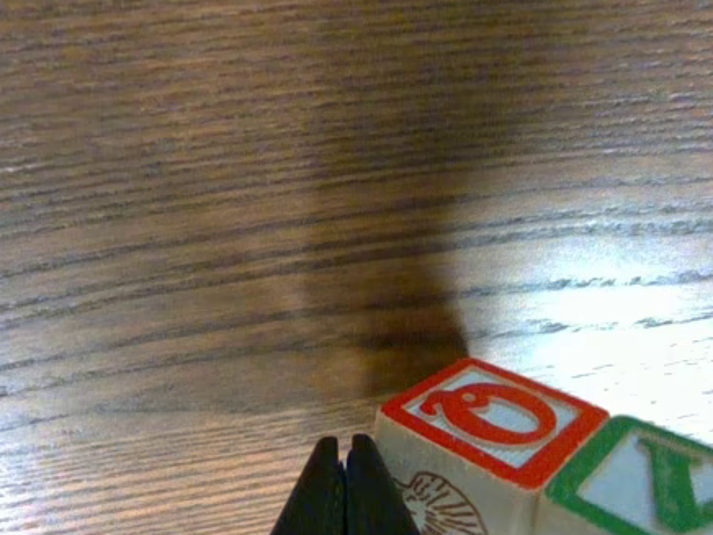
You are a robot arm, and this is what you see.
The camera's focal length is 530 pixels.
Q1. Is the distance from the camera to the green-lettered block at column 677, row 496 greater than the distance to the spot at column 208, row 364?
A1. nope

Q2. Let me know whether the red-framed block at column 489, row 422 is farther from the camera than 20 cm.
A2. nope

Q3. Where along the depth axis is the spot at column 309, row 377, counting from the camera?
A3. The depth is 10.5 cm.

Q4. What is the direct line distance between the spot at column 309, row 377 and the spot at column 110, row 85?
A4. That's roughly 6.3 cm.

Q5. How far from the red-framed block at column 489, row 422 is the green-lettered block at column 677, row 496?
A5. It comes to 2.8 cm.

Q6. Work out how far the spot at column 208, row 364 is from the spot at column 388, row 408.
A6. Just about 3.5 cm.

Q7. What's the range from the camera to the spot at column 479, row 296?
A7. Around 10.8 cm.

